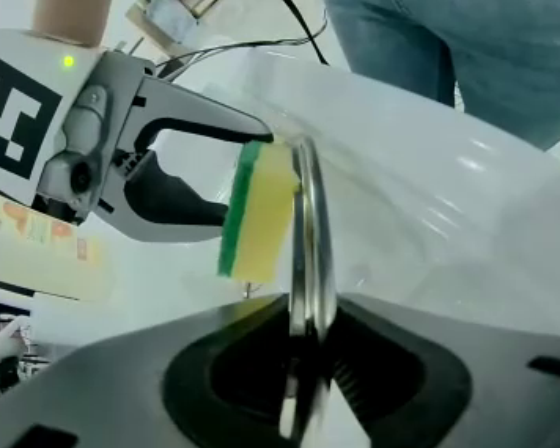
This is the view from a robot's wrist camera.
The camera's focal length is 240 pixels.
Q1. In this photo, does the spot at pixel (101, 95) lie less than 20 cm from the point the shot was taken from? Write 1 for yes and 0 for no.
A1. 1

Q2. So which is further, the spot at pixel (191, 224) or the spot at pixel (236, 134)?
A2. the spot at pixel (191, 224)

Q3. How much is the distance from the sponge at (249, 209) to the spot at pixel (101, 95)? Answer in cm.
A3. 10.9 cm

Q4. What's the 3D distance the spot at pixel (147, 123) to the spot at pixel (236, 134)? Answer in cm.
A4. 6.0 cm

